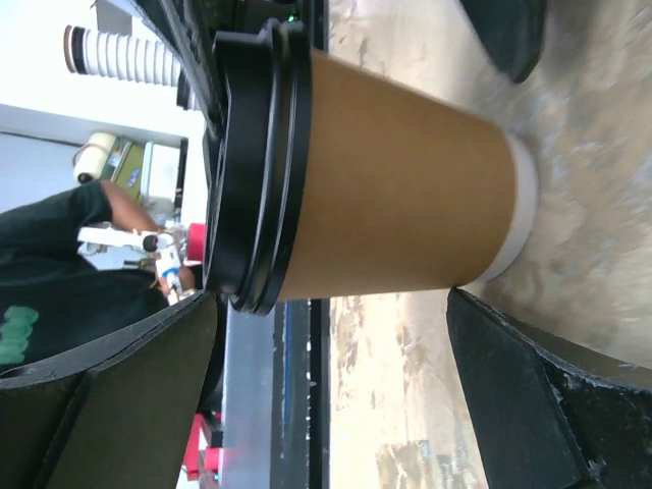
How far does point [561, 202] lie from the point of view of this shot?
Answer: I'd say 4.9 inches.
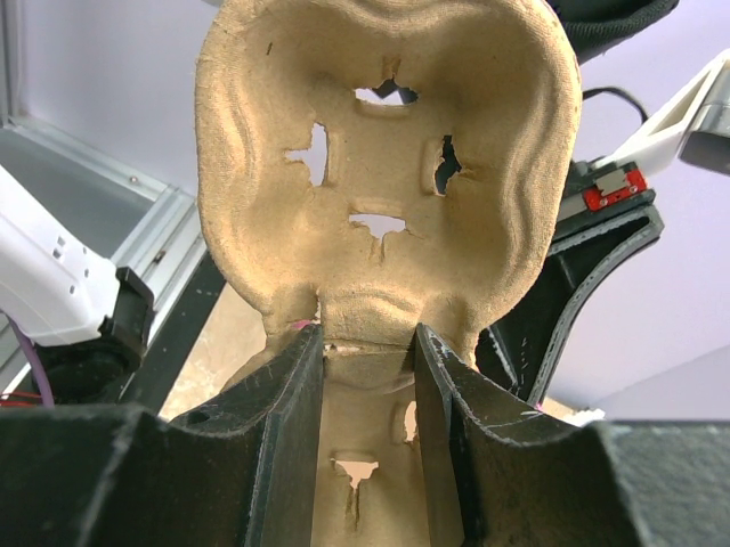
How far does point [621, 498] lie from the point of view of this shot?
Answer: I'd say 1.3 inches.
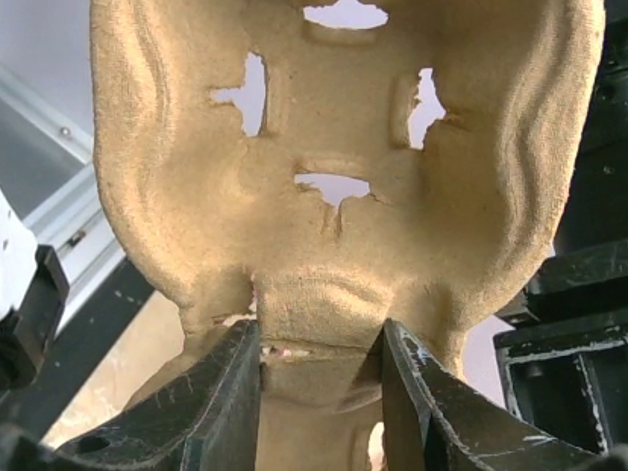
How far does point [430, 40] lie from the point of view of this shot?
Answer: I'd say 5.9 inches.
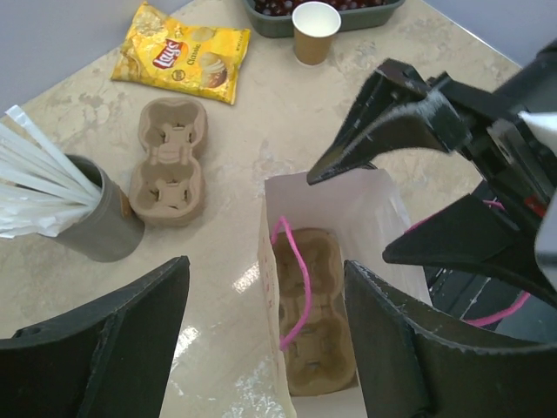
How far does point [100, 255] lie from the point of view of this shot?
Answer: I'd say 19.4 inches.
